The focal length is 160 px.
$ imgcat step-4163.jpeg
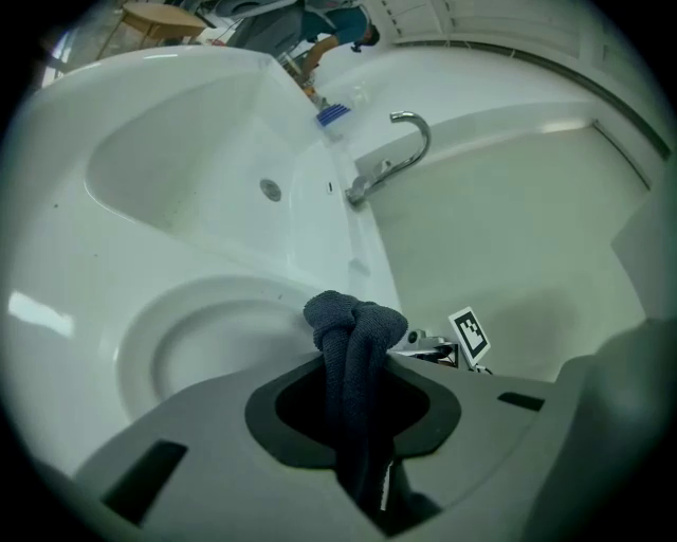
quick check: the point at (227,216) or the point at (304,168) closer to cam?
the point at (227,216)
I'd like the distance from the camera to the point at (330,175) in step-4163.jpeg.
41.9 cm
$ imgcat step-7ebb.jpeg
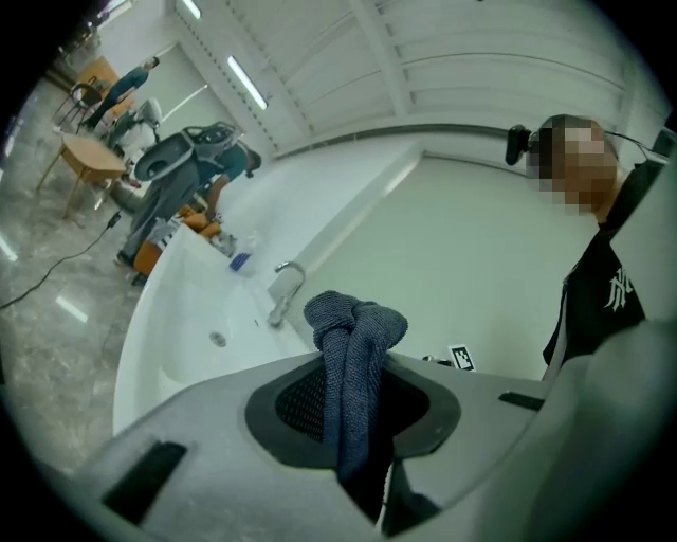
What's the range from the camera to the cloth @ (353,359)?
7.6 cm
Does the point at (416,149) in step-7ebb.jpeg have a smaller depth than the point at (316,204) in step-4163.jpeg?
nope
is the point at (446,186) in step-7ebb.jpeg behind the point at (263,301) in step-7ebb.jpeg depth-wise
yep
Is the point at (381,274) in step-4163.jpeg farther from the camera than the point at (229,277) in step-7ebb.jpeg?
nope
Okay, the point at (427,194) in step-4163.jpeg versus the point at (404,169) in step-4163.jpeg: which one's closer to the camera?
the point at (404,169) in step-4163.jpeg
